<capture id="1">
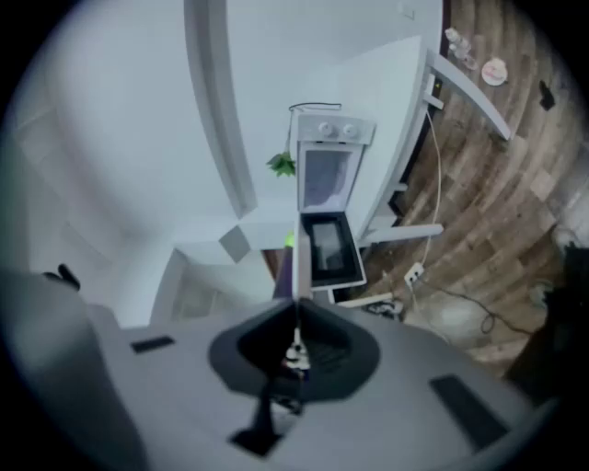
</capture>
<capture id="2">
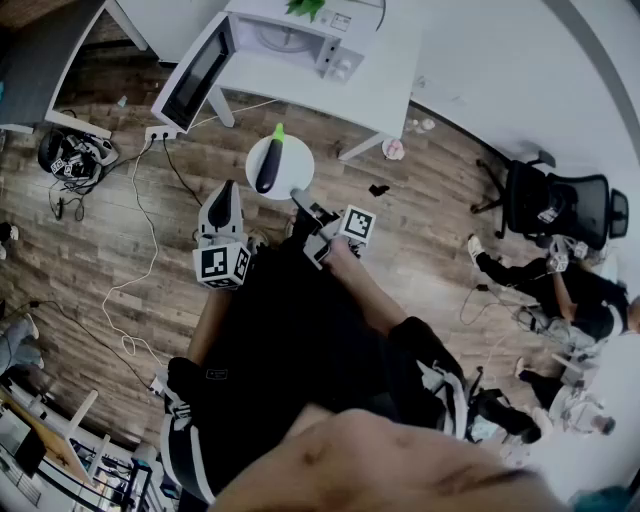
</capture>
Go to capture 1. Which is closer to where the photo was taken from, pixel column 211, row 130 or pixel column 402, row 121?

pixel column 402, row 121

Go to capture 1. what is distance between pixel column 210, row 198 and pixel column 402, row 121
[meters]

1.07 meters

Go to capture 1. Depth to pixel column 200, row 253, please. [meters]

1.09 meters

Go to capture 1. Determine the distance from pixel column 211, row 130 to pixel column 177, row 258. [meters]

1.15 meters

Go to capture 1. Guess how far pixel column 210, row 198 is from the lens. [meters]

0.86 meters

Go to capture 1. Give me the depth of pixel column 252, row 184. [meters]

0.99 meters

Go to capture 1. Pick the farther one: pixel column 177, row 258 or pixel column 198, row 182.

pixel column 177, row 258

